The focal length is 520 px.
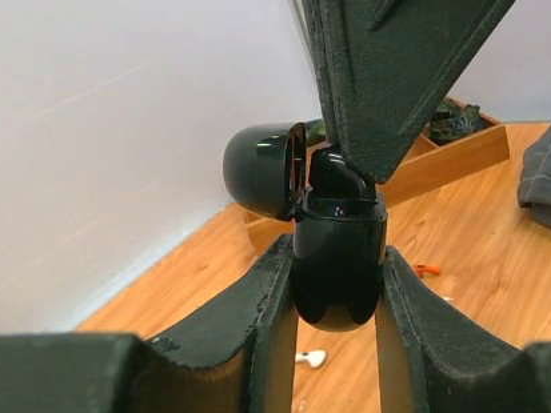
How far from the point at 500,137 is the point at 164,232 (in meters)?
0.491

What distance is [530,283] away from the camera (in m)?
0.442

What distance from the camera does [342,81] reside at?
11.7 cm

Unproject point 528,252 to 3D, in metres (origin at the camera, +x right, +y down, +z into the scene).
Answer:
(0.244, 0.045, 0.478)

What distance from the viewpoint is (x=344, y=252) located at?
0.349ft

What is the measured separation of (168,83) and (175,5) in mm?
115

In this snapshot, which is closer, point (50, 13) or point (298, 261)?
point (298, 261)

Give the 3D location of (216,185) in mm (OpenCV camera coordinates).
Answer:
(-92, -34, 857)

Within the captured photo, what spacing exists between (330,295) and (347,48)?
0.055 metres

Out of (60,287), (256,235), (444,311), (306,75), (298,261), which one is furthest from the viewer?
(306,75)

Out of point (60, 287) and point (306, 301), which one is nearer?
point (306, 301)

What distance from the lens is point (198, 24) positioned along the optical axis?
31.87 inches

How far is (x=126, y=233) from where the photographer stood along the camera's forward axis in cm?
74.8

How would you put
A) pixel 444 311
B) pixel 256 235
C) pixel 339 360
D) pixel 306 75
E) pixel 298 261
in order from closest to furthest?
pixel 444 311
pixel 298 261
pixel 339 360
pixel 256 235
pixel 306 75

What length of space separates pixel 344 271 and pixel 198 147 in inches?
29.03

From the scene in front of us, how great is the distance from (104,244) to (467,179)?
0.484 metres

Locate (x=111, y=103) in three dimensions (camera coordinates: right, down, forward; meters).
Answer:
(-0.216, -0.138, 0.718)

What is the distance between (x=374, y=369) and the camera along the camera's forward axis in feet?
1.408

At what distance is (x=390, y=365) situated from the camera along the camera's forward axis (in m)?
0.092

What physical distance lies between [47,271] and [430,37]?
651 millimetres

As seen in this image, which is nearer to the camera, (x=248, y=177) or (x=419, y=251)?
(x=248, y=177)

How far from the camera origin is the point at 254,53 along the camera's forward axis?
35.29 inches

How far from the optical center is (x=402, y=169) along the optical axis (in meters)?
0.627
